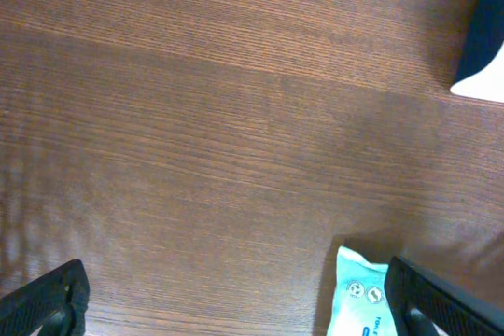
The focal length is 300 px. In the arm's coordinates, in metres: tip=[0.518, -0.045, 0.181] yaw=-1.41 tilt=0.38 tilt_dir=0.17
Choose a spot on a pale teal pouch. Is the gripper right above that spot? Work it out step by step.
Pale teal pouch: pixel (361, 314)
Where the gripper would land: (239, 188)
Error right in the image ≈ 0.110 m
Error up in the image ≈ -0.108 m
Image right, in the arm's axes = (cos(yaw), sin(yaw)) = (cos(-1.41), sin(-1.41)) = (0.160, -0.987)
Image up, in the arm's axes = (-sin(yaw), cos(yaw)) = (0.987, 0.160)
Move = error right * image right + error up * image up = 0.110 * (0.160, -0.987) + (-0.108) * (0.987, 0.160) = (-0.089, -0.126) m
Goal = tip + move = (0.518, -0.045) + (-0.089, -0.126) = (0.429, -0.171) m
Distance to move = sqrt((-0.089)^2 + (-0.126)^2) = 0.154 m
Lined up (within 0.02 m)? 0.154 >= 0.02, so no
